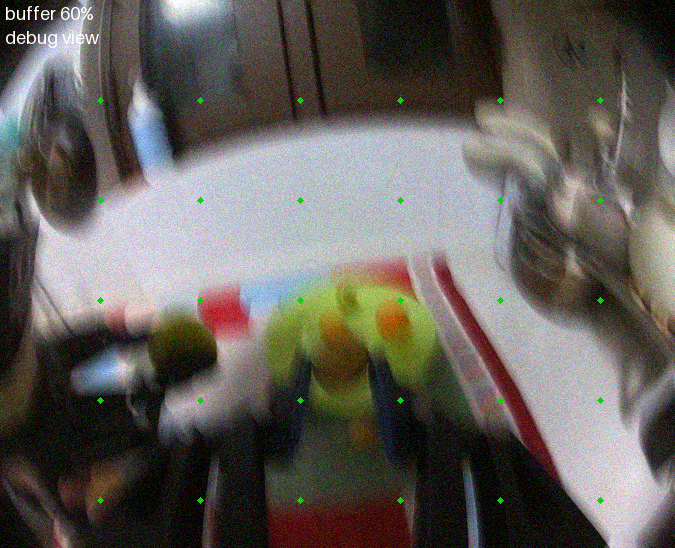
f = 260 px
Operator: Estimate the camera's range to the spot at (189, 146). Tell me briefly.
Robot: About 34.3 cm from the camera.
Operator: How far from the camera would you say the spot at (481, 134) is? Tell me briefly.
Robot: Somewhere near 32.3 cm.
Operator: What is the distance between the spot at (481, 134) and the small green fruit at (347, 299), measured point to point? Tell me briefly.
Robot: 35.0 cm
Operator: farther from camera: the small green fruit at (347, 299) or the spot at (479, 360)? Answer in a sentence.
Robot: The small green fruit at (347, 299) is the farther one.
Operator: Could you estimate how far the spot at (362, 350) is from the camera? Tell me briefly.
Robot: Around 11.5 cm.
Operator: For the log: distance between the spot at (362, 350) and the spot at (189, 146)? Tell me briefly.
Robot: 44.9 cm
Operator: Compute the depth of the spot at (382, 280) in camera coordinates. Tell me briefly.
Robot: 40.0 cm from the camera.
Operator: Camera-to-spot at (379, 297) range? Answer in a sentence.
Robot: The spot at (379, 297) sits about 38.3 cm away.
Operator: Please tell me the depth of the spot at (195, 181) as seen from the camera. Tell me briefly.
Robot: Roughly 32.5 cm from the viewpoint.
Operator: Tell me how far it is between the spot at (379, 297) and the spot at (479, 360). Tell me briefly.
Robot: roughly 17.1 cm
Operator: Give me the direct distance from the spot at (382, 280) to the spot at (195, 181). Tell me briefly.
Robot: 33.1 cm or so.
